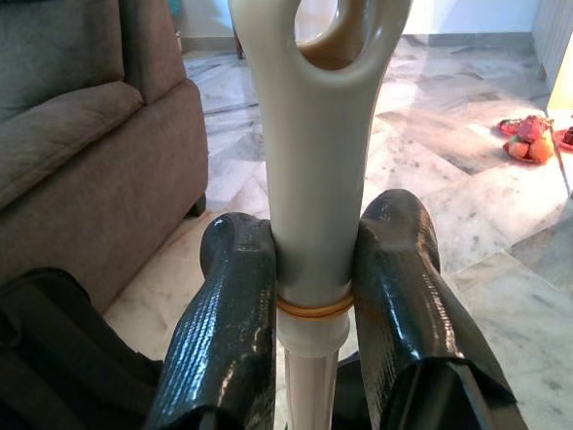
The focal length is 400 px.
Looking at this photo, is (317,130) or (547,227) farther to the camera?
(547,227)

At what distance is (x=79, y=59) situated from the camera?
85.4 centimetres

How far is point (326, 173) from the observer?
0.08 meters

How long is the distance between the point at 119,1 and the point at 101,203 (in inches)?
18.57

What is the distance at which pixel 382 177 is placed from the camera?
4.739ft

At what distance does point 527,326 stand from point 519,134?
84.4cm

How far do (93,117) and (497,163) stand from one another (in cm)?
133.8

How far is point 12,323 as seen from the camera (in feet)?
2.15

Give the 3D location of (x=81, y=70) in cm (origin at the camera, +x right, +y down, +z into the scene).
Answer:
(-45.2, -31.8, 86.6)

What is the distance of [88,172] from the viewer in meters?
0.85

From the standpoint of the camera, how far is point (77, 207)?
840 millimetres

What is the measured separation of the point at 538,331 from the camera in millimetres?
917

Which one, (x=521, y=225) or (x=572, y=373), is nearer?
(x=572, y=373)

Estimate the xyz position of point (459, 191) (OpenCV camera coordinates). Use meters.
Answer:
(0.587, -0.082, 1.350)

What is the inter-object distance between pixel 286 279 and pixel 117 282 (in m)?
1.02

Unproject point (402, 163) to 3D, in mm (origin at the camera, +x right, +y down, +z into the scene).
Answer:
(437, -195, 1506)

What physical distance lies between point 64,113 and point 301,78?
0.91 m

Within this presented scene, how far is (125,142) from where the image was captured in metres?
0.92

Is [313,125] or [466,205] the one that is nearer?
[313,125]

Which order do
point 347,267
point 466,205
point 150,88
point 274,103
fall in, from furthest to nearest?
point 466,205
point 150,88
point 347,267
point 274,103

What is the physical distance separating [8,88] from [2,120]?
0.08m

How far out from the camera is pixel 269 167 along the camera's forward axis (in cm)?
8.1

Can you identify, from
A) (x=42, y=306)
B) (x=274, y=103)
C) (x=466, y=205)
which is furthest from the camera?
(x=466, y=205)
